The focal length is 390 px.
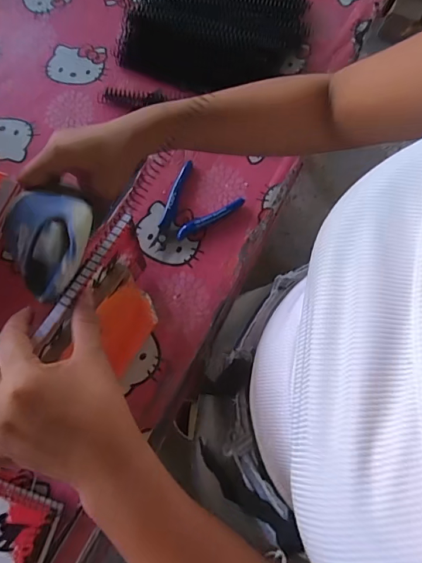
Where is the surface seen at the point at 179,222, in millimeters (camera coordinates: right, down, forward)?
(-41, -77, 469)

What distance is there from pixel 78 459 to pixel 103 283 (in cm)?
14.2

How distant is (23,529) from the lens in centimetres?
37.8

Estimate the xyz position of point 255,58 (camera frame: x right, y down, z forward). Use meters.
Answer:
(0.057, -0.305, 0.498)

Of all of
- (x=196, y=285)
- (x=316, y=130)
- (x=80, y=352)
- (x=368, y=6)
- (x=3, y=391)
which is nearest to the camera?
(x=3, y=391)

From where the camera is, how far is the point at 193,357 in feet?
1.43

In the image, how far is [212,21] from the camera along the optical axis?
0.48 m

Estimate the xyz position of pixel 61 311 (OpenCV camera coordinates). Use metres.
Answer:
(-0.110, 0.018, 0.282)

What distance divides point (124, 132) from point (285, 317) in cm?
20.5

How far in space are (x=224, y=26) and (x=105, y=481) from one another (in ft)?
1.70

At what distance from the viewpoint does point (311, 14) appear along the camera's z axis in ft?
1.81

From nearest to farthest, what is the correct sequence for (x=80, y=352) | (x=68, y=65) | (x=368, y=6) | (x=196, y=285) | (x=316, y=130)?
(x=80, y=352)
(x=316, y=130)
(x=196, y=285)
(x=68, y=65)
(x=368, y=6)

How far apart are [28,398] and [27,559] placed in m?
0.24

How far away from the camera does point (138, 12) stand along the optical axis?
1.573ft

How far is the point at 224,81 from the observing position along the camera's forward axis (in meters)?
0.52

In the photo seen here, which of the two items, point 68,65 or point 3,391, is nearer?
point 3,391

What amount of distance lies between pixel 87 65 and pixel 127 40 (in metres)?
0.07

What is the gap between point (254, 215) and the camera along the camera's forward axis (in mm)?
478

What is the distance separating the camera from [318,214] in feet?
4.70

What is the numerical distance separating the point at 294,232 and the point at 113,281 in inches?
44.82

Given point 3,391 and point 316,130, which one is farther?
point 316,130

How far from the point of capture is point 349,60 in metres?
0.54
